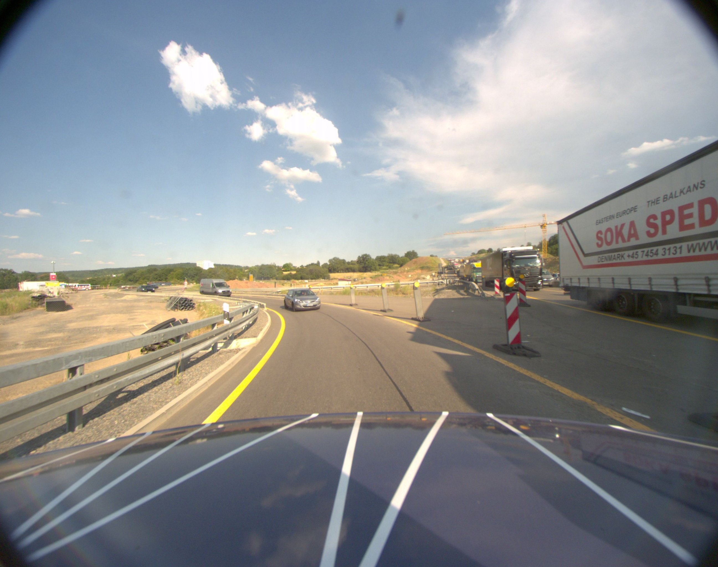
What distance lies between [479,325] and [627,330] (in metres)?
3.69

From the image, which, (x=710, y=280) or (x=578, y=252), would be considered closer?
(x=710, y=280)

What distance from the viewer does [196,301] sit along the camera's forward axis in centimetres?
2915

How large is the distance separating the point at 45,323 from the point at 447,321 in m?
28.3

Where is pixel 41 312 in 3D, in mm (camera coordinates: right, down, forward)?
(-29069, 2405, 22966)

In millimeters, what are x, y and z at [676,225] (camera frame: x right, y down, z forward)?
(7462, -1426, 5951)

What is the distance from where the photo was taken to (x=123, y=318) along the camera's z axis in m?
20.5

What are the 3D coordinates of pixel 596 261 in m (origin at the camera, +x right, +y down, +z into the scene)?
(8.61, -0.90, 9.21)

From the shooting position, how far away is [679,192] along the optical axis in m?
5.85

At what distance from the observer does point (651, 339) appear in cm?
598

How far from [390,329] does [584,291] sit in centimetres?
809

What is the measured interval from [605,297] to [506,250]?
16618 millimetres

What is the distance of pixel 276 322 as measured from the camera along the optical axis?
12.7 meters

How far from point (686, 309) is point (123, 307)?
125 feet

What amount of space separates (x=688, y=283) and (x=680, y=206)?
177 cm

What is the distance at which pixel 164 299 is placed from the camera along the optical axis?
32983 mm

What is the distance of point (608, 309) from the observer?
888 centimetres

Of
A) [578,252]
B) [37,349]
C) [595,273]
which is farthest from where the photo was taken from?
[37,349]

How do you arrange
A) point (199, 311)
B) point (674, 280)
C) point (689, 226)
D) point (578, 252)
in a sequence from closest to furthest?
1. point (689, 226)
2. point (674, 280)
3. point (578, 252)
4. point (199, 311)

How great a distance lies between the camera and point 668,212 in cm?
618

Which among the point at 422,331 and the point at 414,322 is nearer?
the point at 422,331

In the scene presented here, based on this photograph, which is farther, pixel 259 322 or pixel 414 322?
pixel 259 322

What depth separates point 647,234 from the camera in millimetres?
6833
